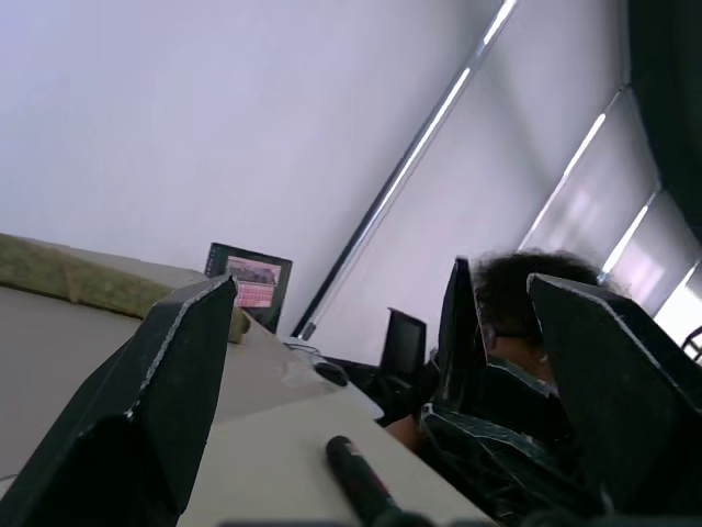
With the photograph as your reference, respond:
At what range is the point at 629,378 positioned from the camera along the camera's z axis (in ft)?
0.222

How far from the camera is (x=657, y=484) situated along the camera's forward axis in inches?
2.51

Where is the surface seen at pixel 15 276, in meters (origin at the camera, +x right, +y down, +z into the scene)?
(-0.355, 0.015, 0.452)

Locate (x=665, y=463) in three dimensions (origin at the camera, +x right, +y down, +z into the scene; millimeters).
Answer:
(45, 29, 62)

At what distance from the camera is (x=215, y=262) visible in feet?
2.829

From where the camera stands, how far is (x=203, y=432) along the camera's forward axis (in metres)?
0.079

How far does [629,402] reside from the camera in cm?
6.8

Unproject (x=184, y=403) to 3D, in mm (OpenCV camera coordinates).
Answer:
(-27, 23, 71)

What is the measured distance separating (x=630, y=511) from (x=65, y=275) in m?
0.550

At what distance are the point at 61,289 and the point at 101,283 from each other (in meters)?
0.040

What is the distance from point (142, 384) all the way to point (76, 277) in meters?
0.510

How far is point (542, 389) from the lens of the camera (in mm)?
161

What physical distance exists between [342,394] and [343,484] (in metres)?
0.323

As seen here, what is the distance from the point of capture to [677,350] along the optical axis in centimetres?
6.5

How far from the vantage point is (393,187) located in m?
1.229

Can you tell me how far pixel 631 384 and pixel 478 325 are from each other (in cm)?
10.6

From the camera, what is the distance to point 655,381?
0.062 meters
